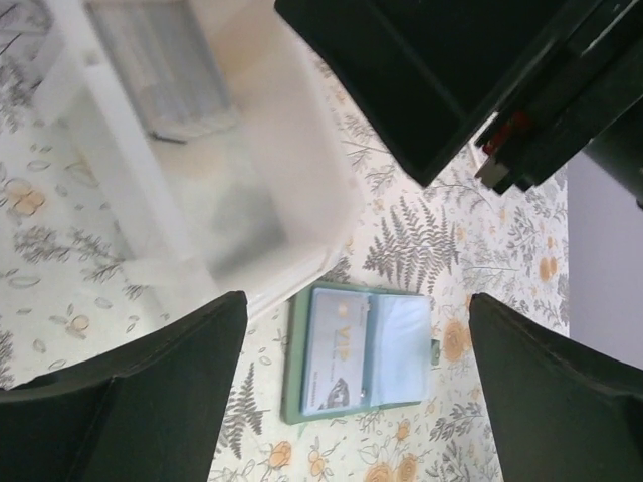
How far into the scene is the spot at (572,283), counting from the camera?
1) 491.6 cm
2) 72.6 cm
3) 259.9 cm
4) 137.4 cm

2

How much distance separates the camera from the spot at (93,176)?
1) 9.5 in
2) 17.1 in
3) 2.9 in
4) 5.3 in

1

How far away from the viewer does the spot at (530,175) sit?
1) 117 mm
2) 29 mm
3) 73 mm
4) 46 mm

1

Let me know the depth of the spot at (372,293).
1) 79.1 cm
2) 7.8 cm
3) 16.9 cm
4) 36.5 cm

4

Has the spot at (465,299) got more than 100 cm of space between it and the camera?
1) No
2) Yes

1

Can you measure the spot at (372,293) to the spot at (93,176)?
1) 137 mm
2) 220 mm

2

